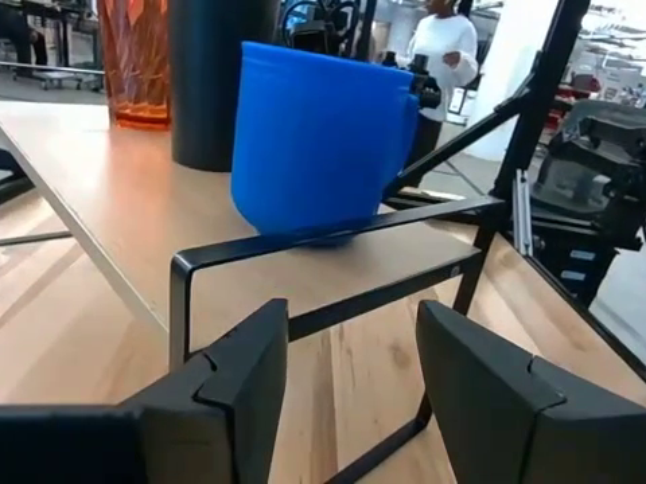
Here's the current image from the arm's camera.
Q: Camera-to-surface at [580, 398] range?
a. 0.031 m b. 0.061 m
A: b
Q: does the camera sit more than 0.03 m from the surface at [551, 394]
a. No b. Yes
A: b
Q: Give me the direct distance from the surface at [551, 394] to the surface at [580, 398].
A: 0.004 m
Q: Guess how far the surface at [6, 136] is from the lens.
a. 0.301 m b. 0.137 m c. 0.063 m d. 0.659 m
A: a
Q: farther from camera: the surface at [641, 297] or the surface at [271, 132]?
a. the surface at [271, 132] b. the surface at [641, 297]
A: b
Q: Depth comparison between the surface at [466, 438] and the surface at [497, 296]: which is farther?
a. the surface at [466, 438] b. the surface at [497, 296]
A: b
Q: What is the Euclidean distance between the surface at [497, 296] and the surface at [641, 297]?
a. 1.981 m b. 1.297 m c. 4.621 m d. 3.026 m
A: d
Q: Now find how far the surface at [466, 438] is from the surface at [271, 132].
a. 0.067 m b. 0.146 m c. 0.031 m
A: b
